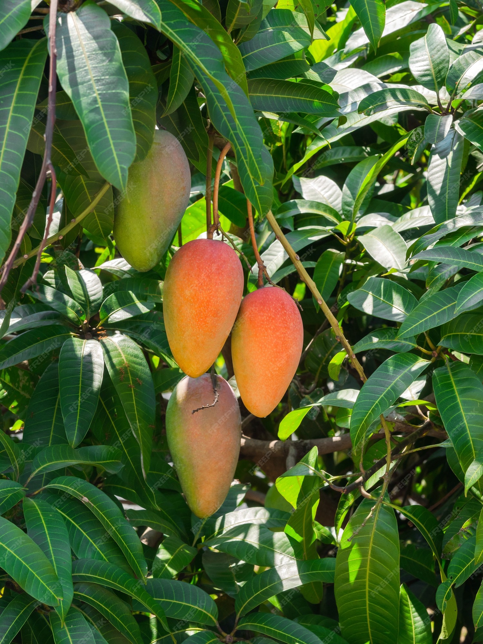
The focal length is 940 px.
Prompt: the green leaf near (132, 389) how wide
Response: Approximately 0.036 meters.

Prompt: narrower than 0.02 meters, the green unripe mango near (152, 203)? Yes or no?
Response: no

Prompt: What size is the red blushed mango near (203, 440) along its longest edge?
Response: Probably 0.132 meters.

Prompt: So which is larger, the fruit stalk near (315, 293) or else the green unripe mango near (152, 203)?
Response: The fruit stalk.

Prompt: What gripper opening do I need for the red blushed mango near (203, 440)?
Response: Probably around 0.068 meters.

Prompt: Is the green leaf near (132, 389) farther from the camera than the green unripe mango near (152, 203), or is it the other way around?
Response: The green leaf, by depth.

